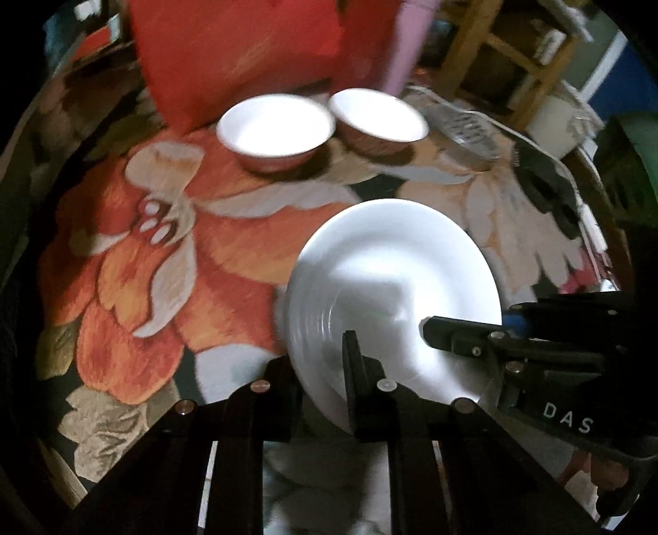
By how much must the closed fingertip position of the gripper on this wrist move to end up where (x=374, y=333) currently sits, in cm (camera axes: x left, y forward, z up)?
(-2.7, 1.2, 0.0)

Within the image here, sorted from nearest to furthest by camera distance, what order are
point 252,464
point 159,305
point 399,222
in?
point 252,464
point 399,222
point 159,305

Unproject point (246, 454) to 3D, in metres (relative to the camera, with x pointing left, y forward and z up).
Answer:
(0.021, 0.049, -0.045)

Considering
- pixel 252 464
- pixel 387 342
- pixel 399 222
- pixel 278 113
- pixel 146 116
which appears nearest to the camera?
pixel 252 464

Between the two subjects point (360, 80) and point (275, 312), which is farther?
point (360, 80)

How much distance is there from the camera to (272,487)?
134 millimetres

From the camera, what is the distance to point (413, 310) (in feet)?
0.478

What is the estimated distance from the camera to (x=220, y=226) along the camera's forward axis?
0.681ft

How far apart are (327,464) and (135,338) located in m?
0.178

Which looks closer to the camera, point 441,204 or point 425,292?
point 425,292

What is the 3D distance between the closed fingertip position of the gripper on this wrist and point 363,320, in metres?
0.025

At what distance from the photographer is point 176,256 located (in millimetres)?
189

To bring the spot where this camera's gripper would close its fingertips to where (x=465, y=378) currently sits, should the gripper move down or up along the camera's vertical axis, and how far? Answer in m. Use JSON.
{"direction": "down", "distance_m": 0.021}

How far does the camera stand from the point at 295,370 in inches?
3.44

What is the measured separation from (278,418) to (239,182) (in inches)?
8.74

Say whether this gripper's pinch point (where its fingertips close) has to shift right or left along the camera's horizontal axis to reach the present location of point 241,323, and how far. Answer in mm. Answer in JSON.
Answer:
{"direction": "left", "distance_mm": 66}

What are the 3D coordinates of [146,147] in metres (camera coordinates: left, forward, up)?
(0.232, 0.230, 0.161)

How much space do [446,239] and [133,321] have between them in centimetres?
23.3

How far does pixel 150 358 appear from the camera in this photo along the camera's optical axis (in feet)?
0.504

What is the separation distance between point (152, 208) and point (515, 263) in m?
0.422

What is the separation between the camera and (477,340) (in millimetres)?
100

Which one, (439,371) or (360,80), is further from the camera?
(360,80)

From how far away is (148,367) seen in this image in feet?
0.494

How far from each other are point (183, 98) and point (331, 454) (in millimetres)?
375

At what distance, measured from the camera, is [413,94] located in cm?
38.7

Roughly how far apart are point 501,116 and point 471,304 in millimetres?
716

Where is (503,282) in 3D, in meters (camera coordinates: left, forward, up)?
(-0.203, 0.244, -0.010)
